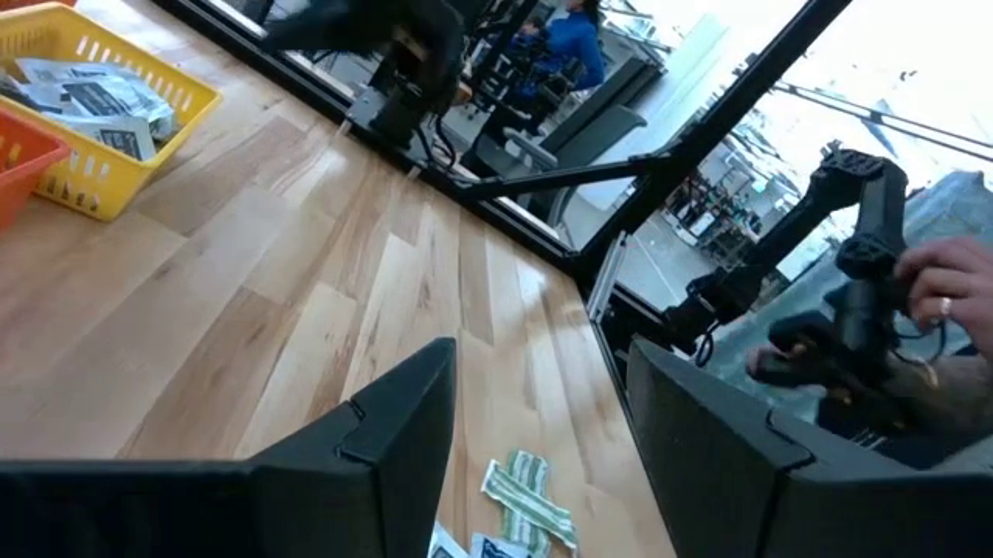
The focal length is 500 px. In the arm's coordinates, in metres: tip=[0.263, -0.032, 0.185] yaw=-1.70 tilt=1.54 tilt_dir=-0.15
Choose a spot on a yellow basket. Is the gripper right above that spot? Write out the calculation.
Yellow basket: pixel (98, 179)
Spot straight below the gripper: below the picture
Offset right in the picture: about -0.200 m
Offset up in the picture: about 0.194 m
Picture right, in the arm's axes = (cos(yaw), sin(yaw)) = (cos(-1.70), sin(-1.70)) = (-0.129, -0.992)
Picture up, in the arm's axes = (-sin(yaw), cos(yaw)) = (0.992, -0.129)
Move = offset right * picture right + offset up * picture up = -0.200 * (-0.129, -0.992) + 0.194 * (0.992, -0.129) = (0.218, 0.173) m
Target = tip + move = (0.263, -0.032) + (0.218, 0.173) = (0.481, 0.141) m
Distance to move = sqrt(0.218^2 + 0.173^2) = 0.278 m
Lined up (within 0.02 m)? 0.278 >= 0.02, so no
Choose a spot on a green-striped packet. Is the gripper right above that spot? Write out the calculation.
Green-striped packet: pixel (553, 518)
Spot straight below the gripper: below the picture
Offset right in the picture: about 0.161 m
Offset up in the picture: about 0.176 m
Picture right, in the arm's axes = (cos(yaw), sin(yaw)) = (cos(-1.70), sin(-1.70)) = (-0.129, -0.992)
Picture up, in the arm's axes = (-sin(yaw), cos(yaw)) = (0.992, -0.129)
Move = offset right * picture right + offset up * picture up = 0.161 * (-0.129, -0.992) + 0.176 * (0.992, -0.129) = (0.154, -0.182) m
Target = tip + move = (0.263, -0.032) + (0.154, -0.182) = (0.417, -0.214) m
Distance to move = sqrt(0.154^2 + (-0.182)^2) = 0.238 m
Lined up (within 0.02 m)? 0.238 >= 0.02, so no
